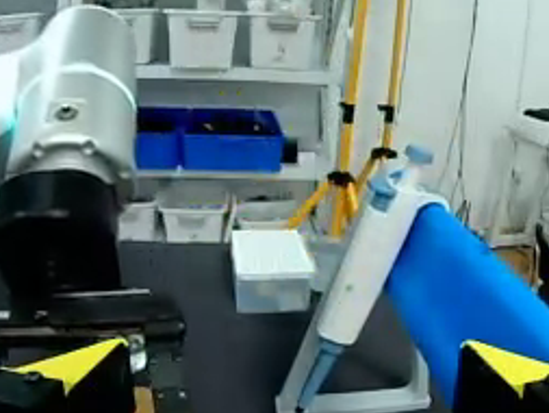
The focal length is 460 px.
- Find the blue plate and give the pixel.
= Not in this picture.
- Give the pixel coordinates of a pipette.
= (356, 277)
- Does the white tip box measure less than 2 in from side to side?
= No.
